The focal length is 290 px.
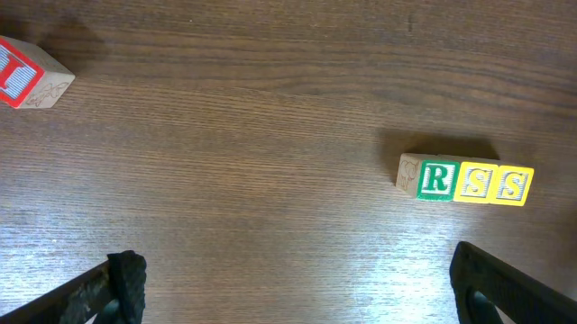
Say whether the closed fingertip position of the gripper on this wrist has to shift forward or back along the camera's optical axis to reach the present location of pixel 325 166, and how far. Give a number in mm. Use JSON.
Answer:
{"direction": "forward", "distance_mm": 135}

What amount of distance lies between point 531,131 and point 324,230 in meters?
0.195

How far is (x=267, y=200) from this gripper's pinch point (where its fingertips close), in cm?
13.6

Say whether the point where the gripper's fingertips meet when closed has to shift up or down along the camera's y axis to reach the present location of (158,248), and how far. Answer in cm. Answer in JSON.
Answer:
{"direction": "down", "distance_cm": 3.4}

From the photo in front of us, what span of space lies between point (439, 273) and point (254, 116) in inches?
8.46

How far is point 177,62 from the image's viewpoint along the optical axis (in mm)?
202

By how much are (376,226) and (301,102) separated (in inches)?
4.76

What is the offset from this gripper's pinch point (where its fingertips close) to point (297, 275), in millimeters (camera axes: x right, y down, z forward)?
(8, 62, 151)

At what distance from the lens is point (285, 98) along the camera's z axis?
8.50 inches

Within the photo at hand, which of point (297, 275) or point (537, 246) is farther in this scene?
point (537, 246)

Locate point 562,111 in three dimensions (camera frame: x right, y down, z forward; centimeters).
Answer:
(23.0, -4.3, 24.5)

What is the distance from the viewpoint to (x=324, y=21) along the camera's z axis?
20.9 centimetres

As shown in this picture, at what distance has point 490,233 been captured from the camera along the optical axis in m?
0.261

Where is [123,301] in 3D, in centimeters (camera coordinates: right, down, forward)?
(-4.7, 4.0, 8.2)

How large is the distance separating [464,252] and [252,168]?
6.32 inches

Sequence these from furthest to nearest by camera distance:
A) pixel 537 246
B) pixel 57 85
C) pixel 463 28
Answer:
pixel 537 246 > pixel 463 28 > pixel 57 85

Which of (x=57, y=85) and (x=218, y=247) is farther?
(x=218, y=247)

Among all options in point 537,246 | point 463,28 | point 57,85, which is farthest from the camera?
point 537,246

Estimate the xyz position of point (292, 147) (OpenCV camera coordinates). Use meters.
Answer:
(0.002, -0.012, 0.224)

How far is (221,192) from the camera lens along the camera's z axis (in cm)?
22.5

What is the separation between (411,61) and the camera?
0.222 metres

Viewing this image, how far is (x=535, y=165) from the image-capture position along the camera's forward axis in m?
0.252

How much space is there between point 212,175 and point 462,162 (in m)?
0.183

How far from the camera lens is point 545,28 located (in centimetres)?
22.9

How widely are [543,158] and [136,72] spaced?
1.099 feet

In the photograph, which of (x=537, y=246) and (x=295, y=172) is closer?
(x=295, y=172)

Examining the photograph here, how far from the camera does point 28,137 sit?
20.1 centimetres
